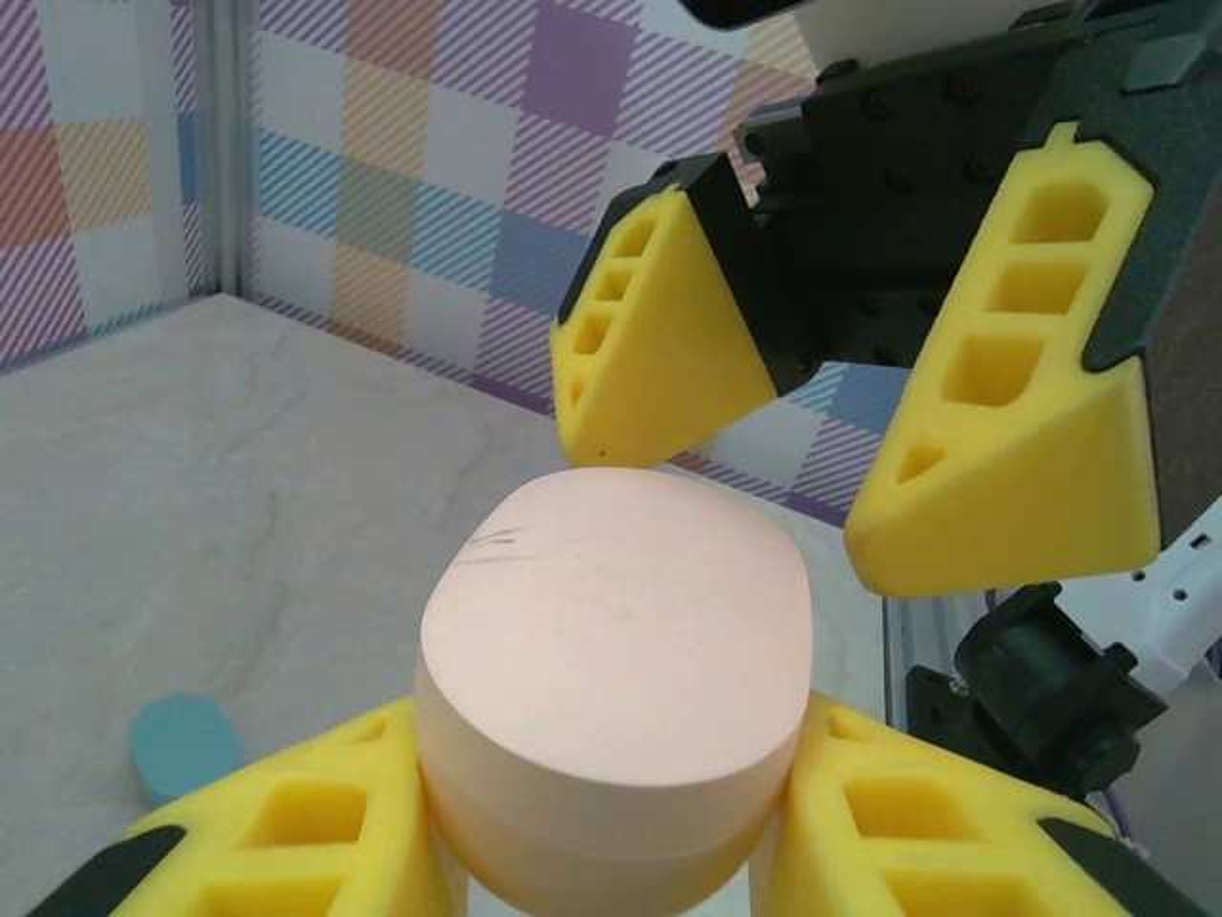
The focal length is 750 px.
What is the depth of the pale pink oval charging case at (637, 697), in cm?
6.8
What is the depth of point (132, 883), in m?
0.062
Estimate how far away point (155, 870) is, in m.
0.063
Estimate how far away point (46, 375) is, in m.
0.592
